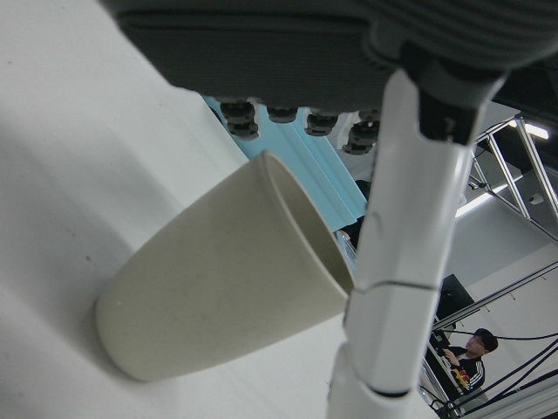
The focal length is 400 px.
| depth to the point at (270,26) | 7.3 centimeters |
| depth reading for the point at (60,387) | 15.2 centimeters |
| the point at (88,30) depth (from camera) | 36.4 centimeters |
